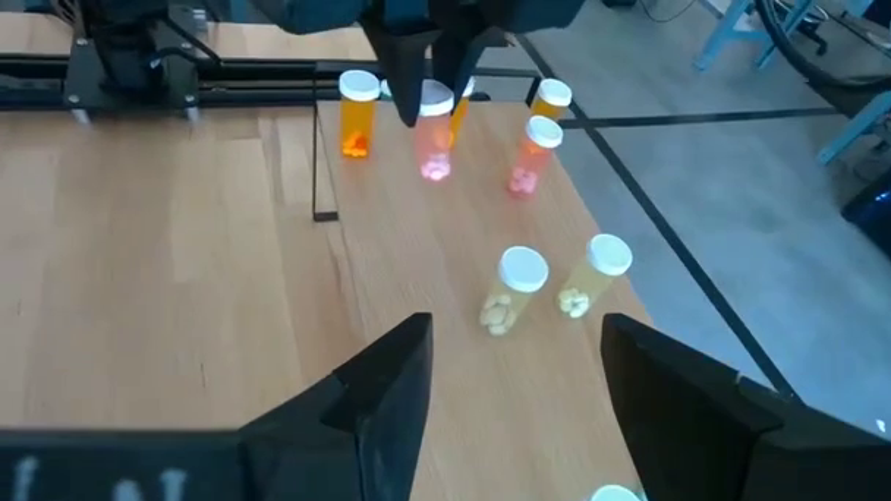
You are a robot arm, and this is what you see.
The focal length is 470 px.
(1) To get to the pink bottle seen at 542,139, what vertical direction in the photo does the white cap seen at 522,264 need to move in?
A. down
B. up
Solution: B
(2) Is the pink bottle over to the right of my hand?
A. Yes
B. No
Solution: A
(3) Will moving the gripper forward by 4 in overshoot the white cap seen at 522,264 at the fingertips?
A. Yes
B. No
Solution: B
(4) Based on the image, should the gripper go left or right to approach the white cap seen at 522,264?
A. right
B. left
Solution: A
